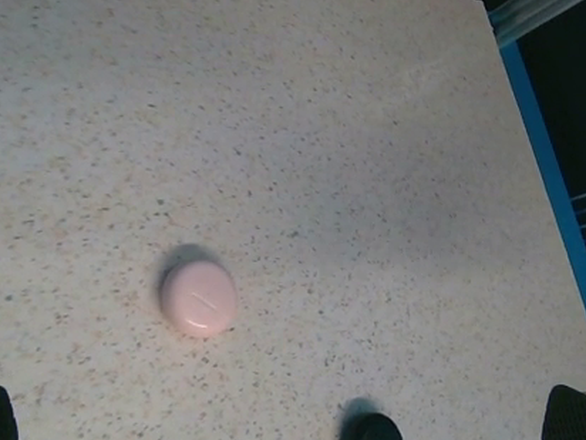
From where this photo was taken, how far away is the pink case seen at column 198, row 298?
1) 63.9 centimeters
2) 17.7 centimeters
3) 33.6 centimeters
3)

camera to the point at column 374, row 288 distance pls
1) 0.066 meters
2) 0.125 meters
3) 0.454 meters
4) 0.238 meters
3)

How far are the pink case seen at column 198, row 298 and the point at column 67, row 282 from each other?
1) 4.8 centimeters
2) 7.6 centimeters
2)

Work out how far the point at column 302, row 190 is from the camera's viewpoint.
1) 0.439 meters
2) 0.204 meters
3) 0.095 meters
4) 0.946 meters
1)

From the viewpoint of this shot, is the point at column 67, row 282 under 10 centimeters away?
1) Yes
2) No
2)

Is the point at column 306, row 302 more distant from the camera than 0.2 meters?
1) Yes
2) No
1)

